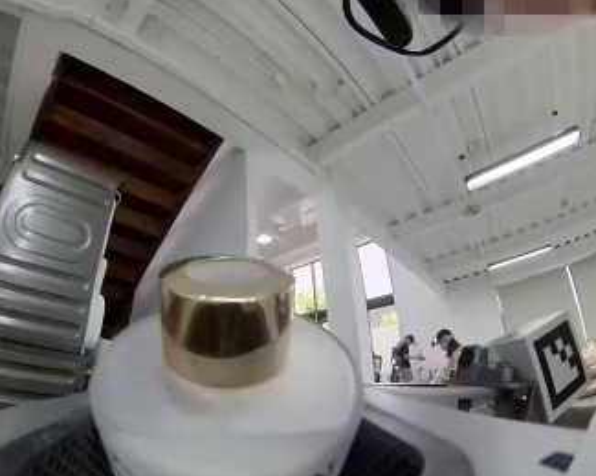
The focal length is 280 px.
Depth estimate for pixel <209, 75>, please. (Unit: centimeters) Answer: 156.2 centimeters
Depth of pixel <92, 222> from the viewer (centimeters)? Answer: 94.9 centimeters
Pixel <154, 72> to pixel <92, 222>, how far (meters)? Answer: 0.974 meters
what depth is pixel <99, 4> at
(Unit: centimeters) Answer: 102.2 centimeters
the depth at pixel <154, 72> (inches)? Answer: 51.4 inches
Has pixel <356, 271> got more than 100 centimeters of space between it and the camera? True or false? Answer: true
